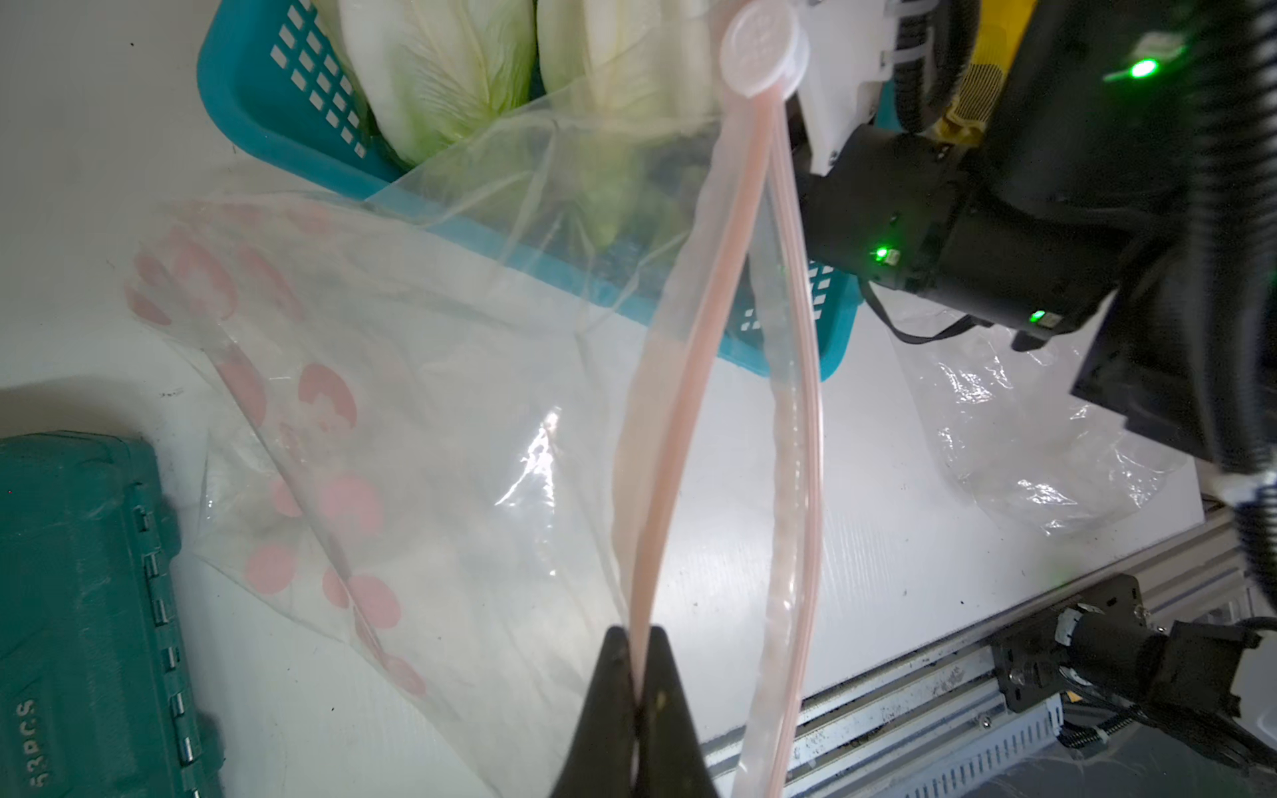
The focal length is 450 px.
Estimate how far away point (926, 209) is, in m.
0.176
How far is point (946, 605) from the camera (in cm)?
41.5
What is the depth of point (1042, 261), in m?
0.163
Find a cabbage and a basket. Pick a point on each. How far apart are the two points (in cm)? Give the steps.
Cabbage: pixel (441, 56), depth ≈ 21.8 cm
Basket: pixel (277, 92), depth ≈ 22.4 cm
Difference in the image plane ≈ 8.7 cm
Depth difference = 22.4 - 21.8 = 0.6 cm
Straight-line distance = sqrt(difference in the image plane^2 + depth difference^2) = sqrt(8.7^2 + 0.6^2) = 8.7 cm
